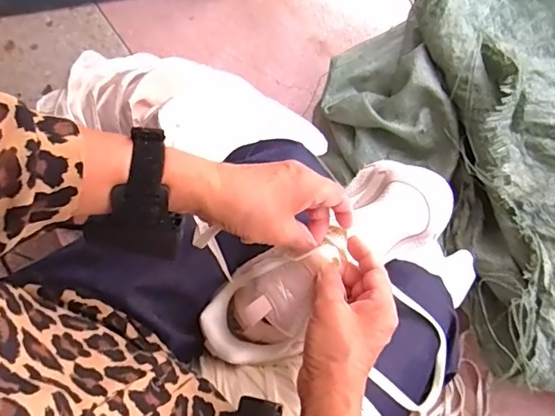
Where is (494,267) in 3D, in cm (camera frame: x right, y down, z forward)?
(29.8, 8.2, 68.7)

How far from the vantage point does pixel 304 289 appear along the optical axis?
414 mm

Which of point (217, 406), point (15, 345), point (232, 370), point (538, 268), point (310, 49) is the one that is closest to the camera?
point (15, 345)

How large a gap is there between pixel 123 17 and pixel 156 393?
0.927 m

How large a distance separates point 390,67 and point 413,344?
1.680ft

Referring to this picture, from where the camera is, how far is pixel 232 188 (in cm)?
34.0

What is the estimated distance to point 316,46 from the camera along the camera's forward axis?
1.013 meters

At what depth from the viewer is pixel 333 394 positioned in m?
0.327

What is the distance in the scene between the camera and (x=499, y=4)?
824 mm

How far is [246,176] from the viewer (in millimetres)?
352

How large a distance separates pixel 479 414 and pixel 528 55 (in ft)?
1.901

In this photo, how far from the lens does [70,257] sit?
1.411 feet

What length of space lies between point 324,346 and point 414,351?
14.5 cm

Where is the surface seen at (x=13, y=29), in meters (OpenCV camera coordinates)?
(-0.558, -0.376, 1.056)

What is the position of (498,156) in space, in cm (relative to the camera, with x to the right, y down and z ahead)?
(29.9, -7.0, 67.5)

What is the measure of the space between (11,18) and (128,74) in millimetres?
554

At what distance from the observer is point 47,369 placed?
0.291 metres

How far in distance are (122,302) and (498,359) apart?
1.837 ft

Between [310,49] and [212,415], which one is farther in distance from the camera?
[310,49]

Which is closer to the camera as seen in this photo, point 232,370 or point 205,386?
point 205,386

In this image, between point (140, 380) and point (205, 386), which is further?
point (205, 386)

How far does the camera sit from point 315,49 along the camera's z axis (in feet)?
3.324

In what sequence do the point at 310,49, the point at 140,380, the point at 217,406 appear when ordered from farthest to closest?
the point at 310,49
the point at 217,406
the point at 140,380
